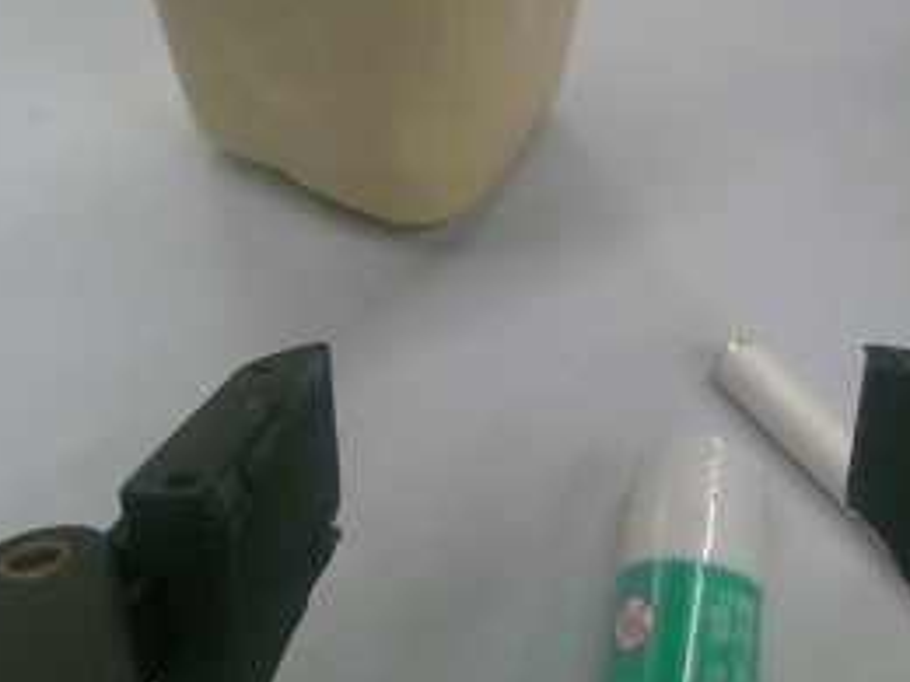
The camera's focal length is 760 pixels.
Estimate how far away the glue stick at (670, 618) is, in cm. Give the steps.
Real size ≈ 2.4 cm
Endpoints: (612, 617), (759, 622)
Apparent size = √((759 − 612)² + (622 − 617)²) = 147 px
Depth = focal length × real size / apparent size = 760 × 2.4 / 147 = 12.4 cm
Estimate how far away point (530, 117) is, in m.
0.195
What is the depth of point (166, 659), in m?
0.069
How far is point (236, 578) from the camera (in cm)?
6.9
